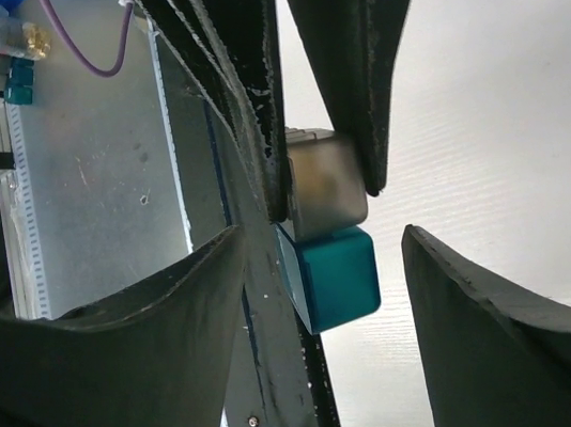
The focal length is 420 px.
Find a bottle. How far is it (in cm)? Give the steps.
Position in the image: (5, 35)
Edges: (10, 56), (17, 18)
Apparent size = sqrt((17 - 10)^2 + (56 - 18)^2) = 39 px
Physical size ≈ 5.5 cm
Distance from the camera = focal length * physical size / apparent size = 420 * 5.5 / 39 = 59.2 cm
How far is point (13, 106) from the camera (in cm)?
67.0
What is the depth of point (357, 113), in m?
0.107
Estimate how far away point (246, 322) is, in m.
0.418
